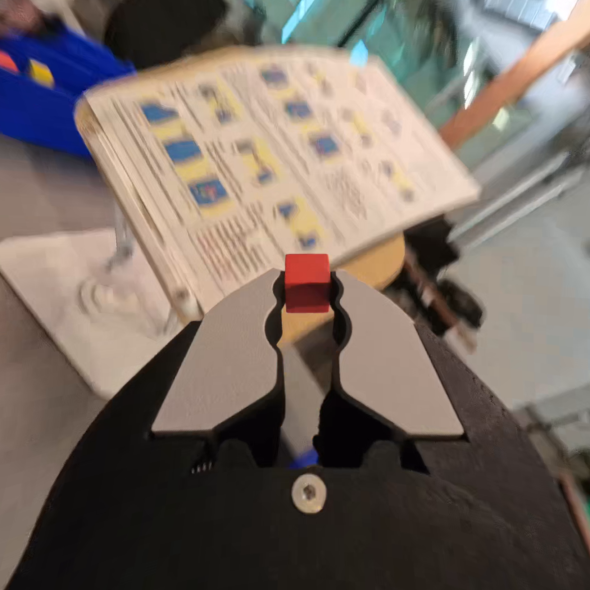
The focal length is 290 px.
Does the spot at pixel [299, 52] or the red cube at [307, 282] sit farther from the camera?
Options: the red cube at [307, 282] | the spot at pixel [299, 52]
Answer: the spot at pixel [299, 52]
quick check: the spot at pixel [316, 208] or the spot at pixel [553, 195] closer to cam?
Options: the spot at pixel [553, 195] | the spot at pixel [316, 208]
Answer: the spot at pixel [316, 208]
Distance of the red cube at [307, 282] relative to the spot at pixel [530, 141]?
Options: 4083 mm | 975 mm | 1995 mm | 8356 mm
Answer: 4083 mm
The spot at pixel [12, 182] farther than the spot at pixel [174, 391] by?
Options: 69 mm | 148 mm | 32 mm | 319 mm
Answer: 319 mm
Between the spot at pixel [174, 391] and the spot at pixel [316, 208], how far is it?
Options: 85 mm | 259 mm | 453 mm | 148 mm
Answer: 259 mm
Say which is nearer to the lens: the spot at pixel [530, 141] or the spot at pixel [586, 541].
Options: the spot at pixel [586, 541] | the spot at pixel [530, 141]
Answer: the spot at pixel [586, 541]
Judging from the image, how far is the spot at pixel [299, 52] from the spot at pixel [12, 182]?
Options: 104 mm | 408 mm | 206 mm | 53 mm
Answer: 408 mm
